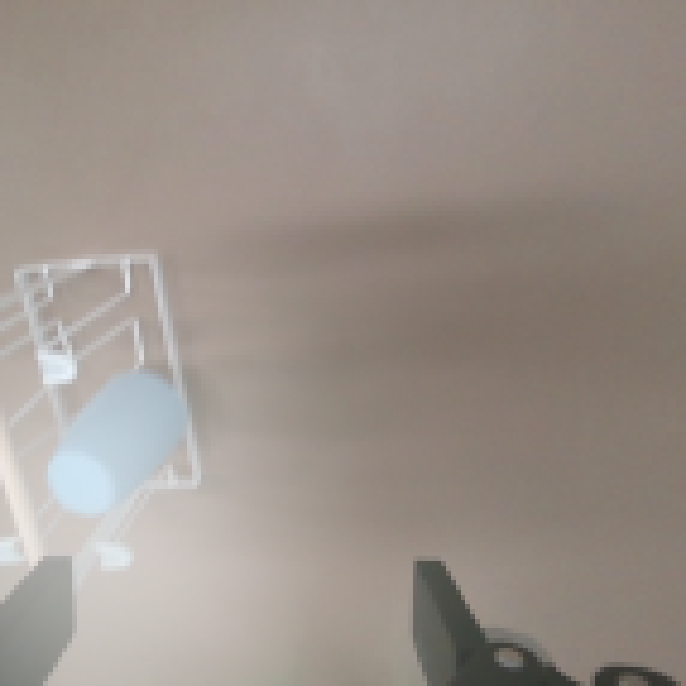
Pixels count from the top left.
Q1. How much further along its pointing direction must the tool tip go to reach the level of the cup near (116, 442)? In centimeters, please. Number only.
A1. 25.3

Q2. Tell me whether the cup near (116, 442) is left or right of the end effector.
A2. left

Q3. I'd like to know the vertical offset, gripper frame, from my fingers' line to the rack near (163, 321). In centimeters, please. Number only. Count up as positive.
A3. 5.7

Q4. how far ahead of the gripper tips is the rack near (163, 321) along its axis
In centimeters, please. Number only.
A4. 34.6

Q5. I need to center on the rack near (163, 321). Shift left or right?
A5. left

